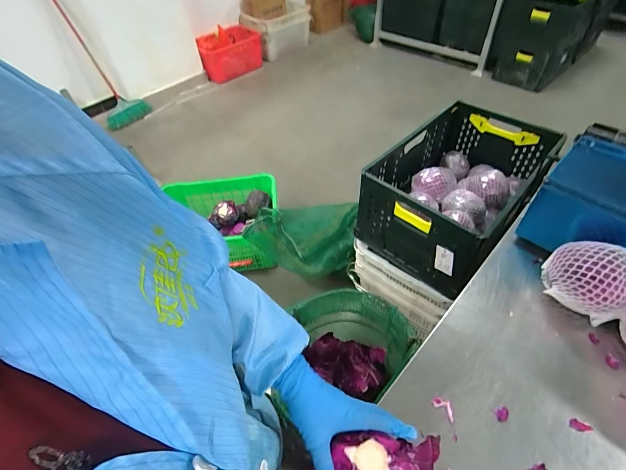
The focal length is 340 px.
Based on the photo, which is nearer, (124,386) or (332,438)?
(124,386)

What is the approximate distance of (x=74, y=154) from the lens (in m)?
0.213

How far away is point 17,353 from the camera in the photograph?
0.154 m

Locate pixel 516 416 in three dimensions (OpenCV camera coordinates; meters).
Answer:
(0.326, 0.290, 0.550)

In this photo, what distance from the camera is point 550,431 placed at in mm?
536

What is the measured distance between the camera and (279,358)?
427mm

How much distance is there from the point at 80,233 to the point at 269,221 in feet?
4.226

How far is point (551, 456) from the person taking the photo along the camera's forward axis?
1.686 ft

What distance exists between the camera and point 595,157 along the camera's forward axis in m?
0.735

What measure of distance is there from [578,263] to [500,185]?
59.6 centimetres

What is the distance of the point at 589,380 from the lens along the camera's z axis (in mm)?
590

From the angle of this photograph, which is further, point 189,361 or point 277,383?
point 277,383

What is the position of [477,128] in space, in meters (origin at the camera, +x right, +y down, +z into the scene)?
(0.626, -0.406, 1.304)

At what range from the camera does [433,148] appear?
1397 millimetres

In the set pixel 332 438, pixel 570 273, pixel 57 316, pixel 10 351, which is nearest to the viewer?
pixel 10 351

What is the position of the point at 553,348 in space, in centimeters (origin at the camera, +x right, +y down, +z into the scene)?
(44.8, 21.1, 63.7)

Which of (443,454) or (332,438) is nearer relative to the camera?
(332,438)

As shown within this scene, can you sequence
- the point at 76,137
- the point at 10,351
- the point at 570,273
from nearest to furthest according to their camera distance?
the point at 10,351 → the point at 76,137 → the point at 570,273

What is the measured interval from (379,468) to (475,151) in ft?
4.199

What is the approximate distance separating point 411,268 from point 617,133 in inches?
23.60

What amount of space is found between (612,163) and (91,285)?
94.2 cm

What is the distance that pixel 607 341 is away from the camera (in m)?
0.629

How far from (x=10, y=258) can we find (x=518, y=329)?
0.752m
